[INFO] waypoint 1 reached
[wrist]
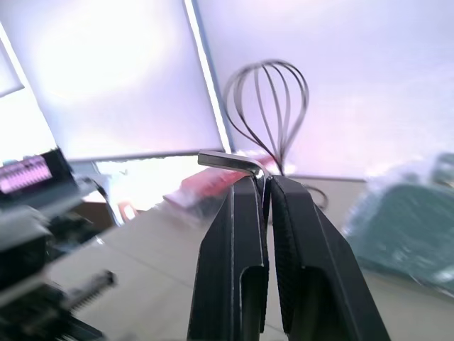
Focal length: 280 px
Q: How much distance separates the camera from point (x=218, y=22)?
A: 783 millimeters
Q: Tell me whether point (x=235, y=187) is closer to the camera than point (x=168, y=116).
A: yes
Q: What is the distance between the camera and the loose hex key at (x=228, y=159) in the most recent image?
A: 106 millimeters
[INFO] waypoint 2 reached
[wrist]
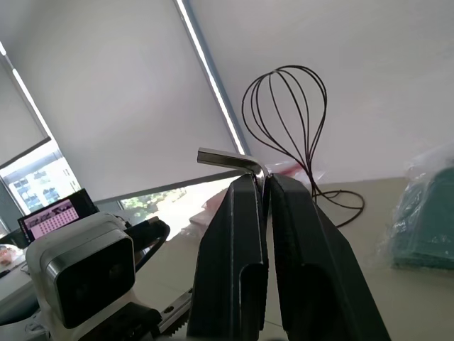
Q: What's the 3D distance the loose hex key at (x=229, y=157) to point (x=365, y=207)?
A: 474 millimeters
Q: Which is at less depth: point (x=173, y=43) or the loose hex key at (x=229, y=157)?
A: the loose hex key at (x=229, y=157)
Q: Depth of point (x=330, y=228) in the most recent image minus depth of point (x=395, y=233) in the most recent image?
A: -319 millimeters
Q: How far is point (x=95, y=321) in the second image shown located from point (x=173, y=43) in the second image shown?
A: 895 millimeters
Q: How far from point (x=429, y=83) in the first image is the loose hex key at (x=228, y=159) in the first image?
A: 600 millimeters
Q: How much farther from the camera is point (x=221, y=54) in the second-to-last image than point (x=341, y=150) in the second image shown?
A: 113 millimeters
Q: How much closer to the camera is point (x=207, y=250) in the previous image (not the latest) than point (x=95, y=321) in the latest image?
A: 87 millimeters
